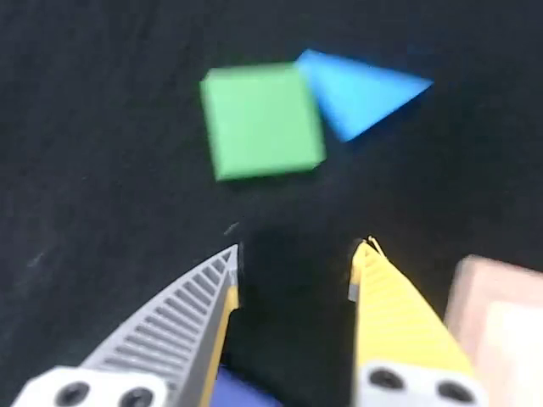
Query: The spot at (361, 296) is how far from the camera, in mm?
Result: roughly 104 mm
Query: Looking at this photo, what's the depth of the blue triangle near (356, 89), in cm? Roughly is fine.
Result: roughly 14 cm
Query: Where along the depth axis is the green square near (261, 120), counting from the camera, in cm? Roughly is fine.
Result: roughly 13 cm
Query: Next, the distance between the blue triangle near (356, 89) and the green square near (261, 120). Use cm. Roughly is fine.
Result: roughly 4 cm
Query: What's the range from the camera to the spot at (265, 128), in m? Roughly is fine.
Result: roughly 0.13 m
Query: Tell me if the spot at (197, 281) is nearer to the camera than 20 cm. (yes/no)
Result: yes
